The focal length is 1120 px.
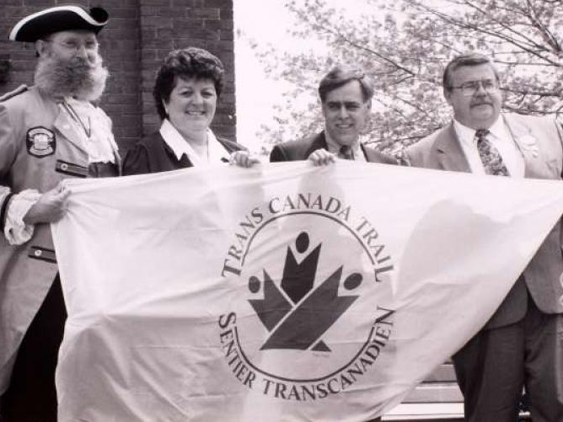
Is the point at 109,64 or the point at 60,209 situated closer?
the point at 60,209

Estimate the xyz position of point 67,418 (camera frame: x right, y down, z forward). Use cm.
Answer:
(-91, 88, 474)

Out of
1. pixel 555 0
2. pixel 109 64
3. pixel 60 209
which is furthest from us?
pixel 555 0

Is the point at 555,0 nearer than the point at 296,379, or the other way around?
the point at 296,379

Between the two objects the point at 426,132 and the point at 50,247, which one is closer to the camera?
the point at 50,247

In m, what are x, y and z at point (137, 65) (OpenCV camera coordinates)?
(-1.04, -1.05, 8.12)

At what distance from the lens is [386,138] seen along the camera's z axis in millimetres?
14938

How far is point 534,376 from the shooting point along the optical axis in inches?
194

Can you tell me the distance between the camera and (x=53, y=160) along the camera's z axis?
193 inches

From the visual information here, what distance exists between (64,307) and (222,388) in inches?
31.1

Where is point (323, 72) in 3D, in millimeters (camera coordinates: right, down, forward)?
(560, -1857, 15097)

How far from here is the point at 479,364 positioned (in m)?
5.05

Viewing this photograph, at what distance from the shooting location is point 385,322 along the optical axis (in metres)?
5.05

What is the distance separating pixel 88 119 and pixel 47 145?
31 centimetres

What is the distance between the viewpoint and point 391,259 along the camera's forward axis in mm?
5069

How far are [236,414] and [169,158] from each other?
118 cm

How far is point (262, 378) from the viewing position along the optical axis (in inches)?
193

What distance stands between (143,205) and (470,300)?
4.99 ft

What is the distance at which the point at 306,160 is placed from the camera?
5.09m

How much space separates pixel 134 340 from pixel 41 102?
1146 millimetres

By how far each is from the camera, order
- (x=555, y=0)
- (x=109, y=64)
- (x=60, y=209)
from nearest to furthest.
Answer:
(x=60, y=209) < (x=109, y=64) < (x=555, y=0)

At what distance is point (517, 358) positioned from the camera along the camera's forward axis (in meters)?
4.95

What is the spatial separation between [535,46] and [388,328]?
978cm
